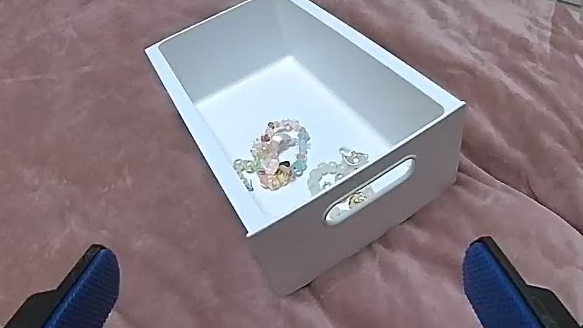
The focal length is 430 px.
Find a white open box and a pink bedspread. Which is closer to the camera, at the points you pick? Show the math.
White open box: at (399, 160), depth ≈ 30.4 cm
Pink bedspread: at (46, 110), depth ≈ 54.6 cm
Depths: 30.4 < 54.6
Closer: white open box
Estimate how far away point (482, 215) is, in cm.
33.0
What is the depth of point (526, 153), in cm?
36.0
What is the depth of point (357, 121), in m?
0.456
